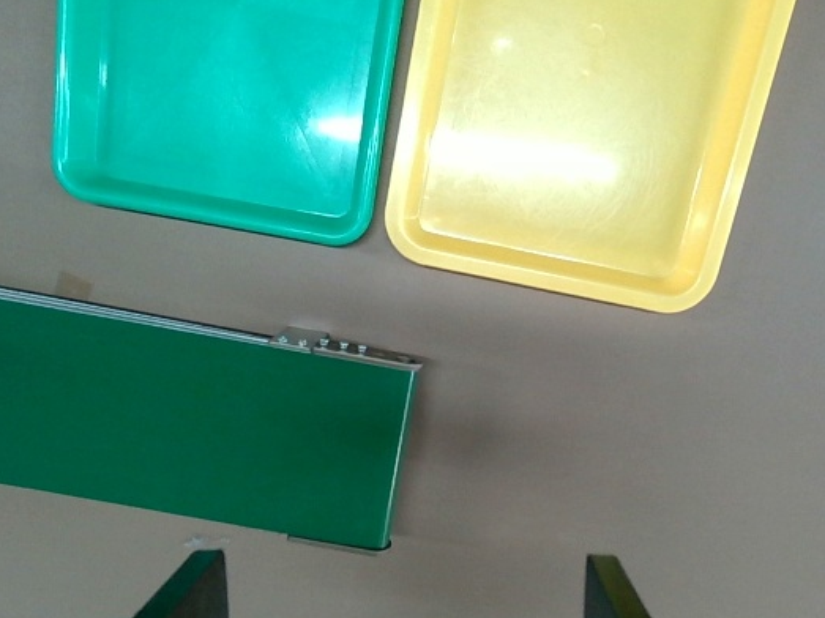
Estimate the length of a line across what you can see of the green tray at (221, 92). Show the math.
Real span ~ 25.2 cm
Edge pixels: (55, 90), (385, 107)
Apparent span = sqrt((385 - 55)**2 + (107 - 90)**2) = 330 px
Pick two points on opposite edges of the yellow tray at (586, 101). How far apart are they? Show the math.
Real span ~ 26.4 cm
Edge pixels: (407, 83), (753, 143)
Apparent span = sqrt((753 - 407)**2 + (143 - 83)**2) = 351 px
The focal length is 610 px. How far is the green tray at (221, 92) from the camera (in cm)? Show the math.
Distance from the camera = focal length * real span / apparent span = 610 * 25.2 / 330 = 46.6 cm
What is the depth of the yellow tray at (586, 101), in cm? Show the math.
Distance from the camera = focal length * real span / apparent span = 610 * 26.4 / 351 = 45.9 cm
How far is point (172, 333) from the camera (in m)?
0.452
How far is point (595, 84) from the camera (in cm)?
47.3
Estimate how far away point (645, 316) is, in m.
0.513
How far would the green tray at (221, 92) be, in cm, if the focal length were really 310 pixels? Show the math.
Distance from the camera = focal length * real span / apparent span = 310 * 25.2 / 330 = 23.7 cm
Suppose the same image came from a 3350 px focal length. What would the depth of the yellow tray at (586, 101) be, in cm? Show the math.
Distance from the camera = focal length * real span / apparent span = 3350 * 26.4 / 351 = 252.0 cm
